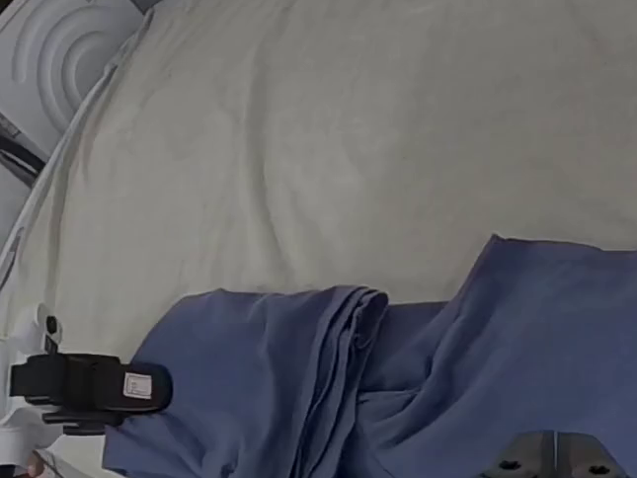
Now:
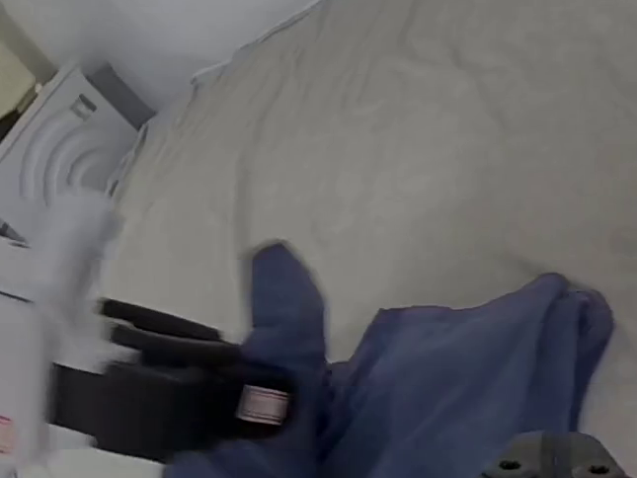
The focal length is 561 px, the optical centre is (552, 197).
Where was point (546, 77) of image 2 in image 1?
out of view
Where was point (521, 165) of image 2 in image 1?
[625, 99]
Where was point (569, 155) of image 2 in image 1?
out of view
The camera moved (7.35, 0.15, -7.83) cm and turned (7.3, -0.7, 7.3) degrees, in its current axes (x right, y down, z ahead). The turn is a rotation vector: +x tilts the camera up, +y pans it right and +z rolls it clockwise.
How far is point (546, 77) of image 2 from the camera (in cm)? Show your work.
Same point in image 1: out of view, so can't triangulate
Depth by eye ~ 52.0 cm
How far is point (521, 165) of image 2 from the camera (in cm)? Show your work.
Same point in image 1: (625, 99)
Lens distortion: small
Corrected for the turn = (625, 99) rotated by (-7.3, 0.7, -7.3) degrees = (622, 162)
Shift in x = 622 - 521 = 101 px
Pixels from centre = 622 - 552 = 70 px
Depth = (focal length * move right - pixels from centre * move ahead) / shift = (561 * 7.35 - 70 * (-7.83)) / 101 = (4123.35 - (-548.1)) / 101 = 4671.45 / 101 = 46.3 cm
